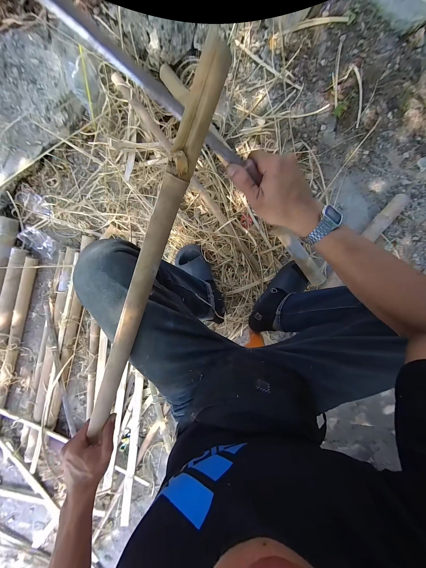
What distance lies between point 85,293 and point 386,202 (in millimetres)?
1043

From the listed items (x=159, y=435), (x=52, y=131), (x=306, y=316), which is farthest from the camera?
(x=159, y=435)

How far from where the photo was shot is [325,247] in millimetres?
306

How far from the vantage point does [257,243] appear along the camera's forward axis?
0.75 metres

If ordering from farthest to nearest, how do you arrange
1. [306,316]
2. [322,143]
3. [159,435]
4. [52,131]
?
[159,435] > [322,143] > [52,131] > [306,316]

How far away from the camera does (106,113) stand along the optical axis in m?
0.67

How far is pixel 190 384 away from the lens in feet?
1.46

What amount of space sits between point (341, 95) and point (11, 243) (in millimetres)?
1310

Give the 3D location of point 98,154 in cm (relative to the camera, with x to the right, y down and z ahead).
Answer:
(-41.1, -46.4, 70.2)

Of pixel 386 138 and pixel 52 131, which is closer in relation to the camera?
pixel 52 131

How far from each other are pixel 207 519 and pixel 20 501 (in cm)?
129.4

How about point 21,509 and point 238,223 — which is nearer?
point 238,223

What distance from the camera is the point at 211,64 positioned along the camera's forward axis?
196mm

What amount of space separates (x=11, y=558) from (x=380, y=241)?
2.14 meters

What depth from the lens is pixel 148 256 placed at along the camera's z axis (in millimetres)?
261

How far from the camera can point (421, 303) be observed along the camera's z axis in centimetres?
26.5

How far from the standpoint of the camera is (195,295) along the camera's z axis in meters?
0.54

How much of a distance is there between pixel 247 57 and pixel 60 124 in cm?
67.3

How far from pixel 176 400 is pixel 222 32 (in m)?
1.12

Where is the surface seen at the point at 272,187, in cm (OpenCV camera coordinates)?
(8.1, -13.2, 26.8)

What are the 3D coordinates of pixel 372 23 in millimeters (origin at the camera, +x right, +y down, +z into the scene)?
(551, -898, 676)

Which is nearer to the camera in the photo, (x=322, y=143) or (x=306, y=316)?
(x=306, y=316)

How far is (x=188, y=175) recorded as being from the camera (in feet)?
0.78
